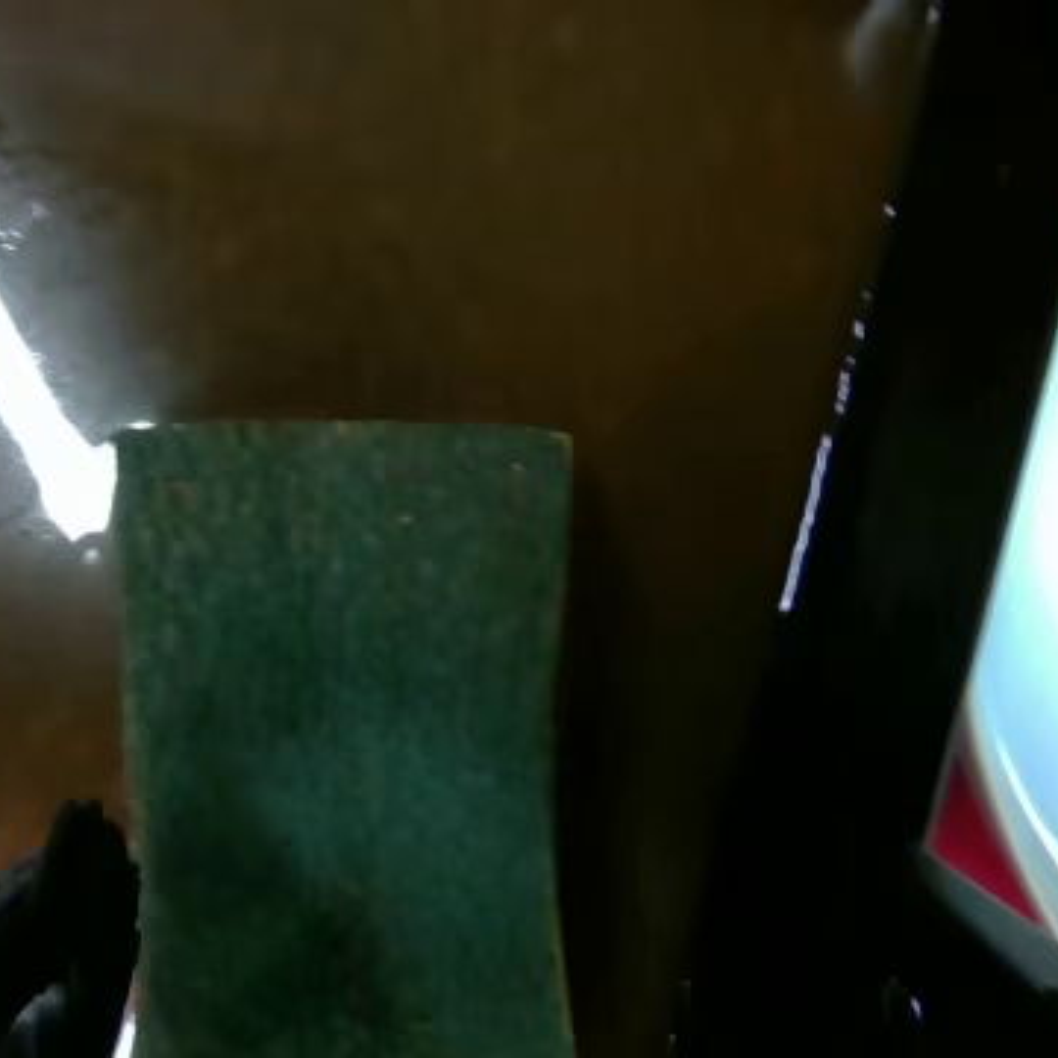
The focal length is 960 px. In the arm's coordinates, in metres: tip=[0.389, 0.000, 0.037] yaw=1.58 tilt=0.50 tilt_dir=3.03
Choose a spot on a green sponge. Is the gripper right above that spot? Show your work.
Green sponge: pixel (348, 739)
Where the gripper would land: (463, 827)
Error right in the picture ≈ -0.014 m
Error up in the picture ≈ 0.010 m
Picture right, in the arm's axes = (cos(yaw), sin(yaw)) = (cos(1.58), sin(1.58)) = (-0.009, 1.000)
Picture up, in the arm's axes = (-sin(yaw), cos(yaw)) = (-1.000, -0.009)
Move = error right * picture right + error up * picture up = -0.014 * (-0.009, 1.000) + 0.010 * (-1.000, -0.009) = (-0.010, -0.014) m
Goal = tip + move = (0.389, 0.000) + (-0.010, -0.014) = (0.379, -0.014) m
Distance to move = sqrt((-0.010)^2 + (-0.014)^2) = 0.017 m
Lined up (within 0.02 m)? 0.017 < 0.02, so yes
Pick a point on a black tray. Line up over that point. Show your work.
Black tray: pixel (424, 236)
Where the gripper would land: (463, 827)
Error right in the picture ≈ -0.005 m
Error up in the picture ≈ 0.079 m
Picture right, in the arm's axes = (cos(yaw), sin(yaw)) = (cos(1.58), sin(1.58)) = (-0.009, 1.000)
Picture up, in the arm's axes = (-sin(yaw), cos(yaw)) = (-1.000, -0.009)
Move = error right * picture right + error up * picture up = -0.005 * (-0.009, 1.000) + 0.079 * (-1.000, -0.009) = (-0.079, -0.006) m
Goal = tip + move = (0.389, 0.000) + (-0.079, -0.006) = (0.310, -0.006) m
Distance to move = sqrt((-0.079)^2 + (-0.006)^2) = 0.079 m
Already lined up (within 0.02 m)? 0.079 >= 0.02, so no
